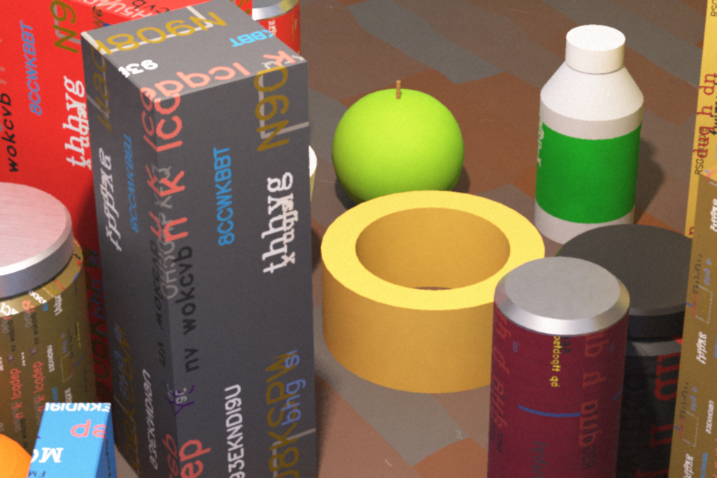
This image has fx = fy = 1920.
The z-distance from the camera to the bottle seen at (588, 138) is 0.992 m.
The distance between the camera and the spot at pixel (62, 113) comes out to 0.848 m.
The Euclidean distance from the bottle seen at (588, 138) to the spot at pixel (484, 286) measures 0.126 m.
